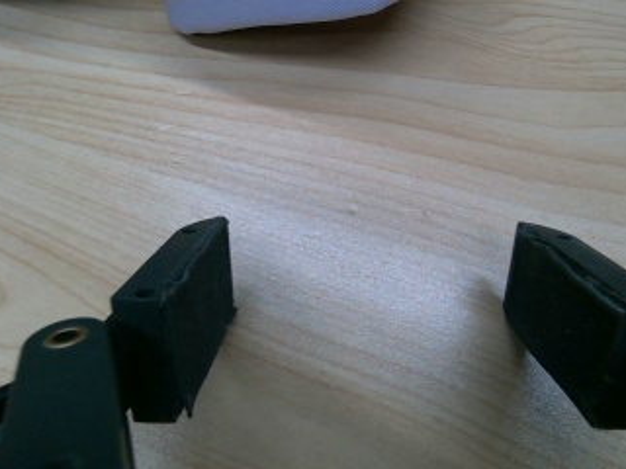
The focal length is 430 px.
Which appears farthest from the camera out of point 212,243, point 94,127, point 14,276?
point 94,127

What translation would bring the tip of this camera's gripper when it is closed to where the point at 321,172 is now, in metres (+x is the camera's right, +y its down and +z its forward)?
(-0.012, -0.024, 0.012)

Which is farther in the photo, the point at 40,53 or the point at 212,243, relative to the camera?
the point at 40,53

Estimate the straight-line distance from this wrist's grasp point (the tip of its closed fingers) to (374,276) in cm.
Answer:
0.6

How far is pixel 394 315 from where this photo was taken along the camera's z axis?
103 millimetres

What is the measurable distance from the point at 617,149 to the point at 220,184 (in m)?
0.12

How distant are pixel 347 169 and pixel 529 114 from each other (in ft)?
0.20

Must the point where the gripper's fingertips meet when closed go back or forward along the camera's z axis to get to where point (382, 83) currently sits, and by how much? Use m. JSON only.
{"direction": "forward", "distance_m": 0.028}

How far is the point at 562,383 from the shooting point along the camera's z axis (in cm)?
7.1

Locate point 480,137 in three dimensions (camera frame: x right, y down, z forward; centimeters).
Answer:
(5.1, -3.0, 12.7)

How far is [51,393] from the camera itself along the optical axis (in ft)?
0.17

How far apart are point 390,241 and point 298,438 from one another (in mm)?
53

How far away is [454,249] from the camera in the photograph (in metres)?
0.11

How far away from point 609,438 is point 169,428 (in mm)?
94

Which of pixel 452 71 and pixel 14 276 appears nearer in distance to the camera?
pixel 14 276

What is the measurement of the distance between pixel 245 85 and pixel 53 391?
0.367 ft

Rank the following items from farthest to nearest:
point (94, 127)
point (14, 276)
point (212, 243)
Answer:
1. point (94, 127)
2. point (14, 276)
3. point (212, 243)

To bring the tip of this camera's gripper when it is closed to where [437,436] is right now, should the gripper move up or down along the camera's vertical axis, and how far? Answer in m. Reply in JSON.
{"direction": "down", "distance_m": 0.037}

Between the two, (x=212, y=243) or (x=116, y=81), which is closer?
(x=212, y=243)

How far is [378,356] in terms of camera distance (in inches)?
3.87

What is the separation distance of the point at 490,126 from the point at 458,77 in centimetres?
2.3

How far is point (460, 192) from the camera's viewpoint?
11.9 cm

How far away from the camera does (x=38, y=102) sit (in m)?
0.14

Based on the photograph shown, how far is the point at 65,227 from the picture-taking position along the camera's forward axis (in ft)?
0.39

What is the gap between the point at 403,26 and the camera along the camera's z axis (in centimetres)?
15.3

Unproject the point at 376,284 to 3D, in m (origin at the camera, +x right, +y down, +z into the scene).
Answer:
(0.016, 0.013, 0.107)

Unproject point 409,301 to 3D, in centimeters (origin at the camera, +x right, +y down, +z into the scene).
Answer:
(2.4, 1.7, 10.4)
